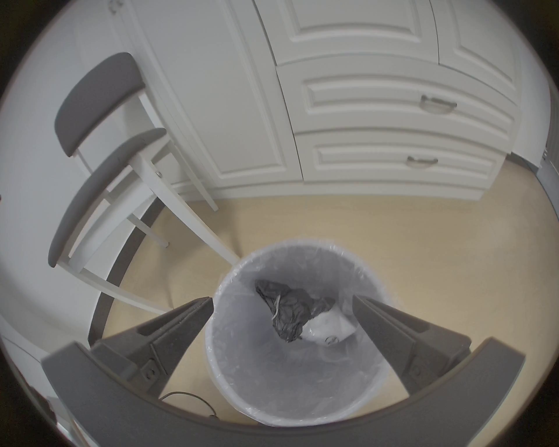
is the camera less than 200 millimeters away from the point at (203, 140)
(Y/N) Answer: N
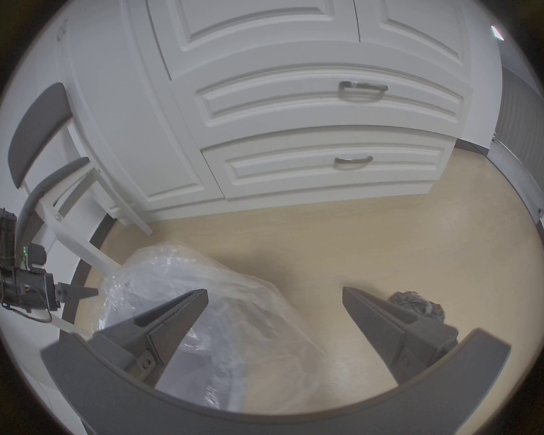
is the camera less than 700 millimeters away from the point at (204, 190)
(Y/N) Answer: Y
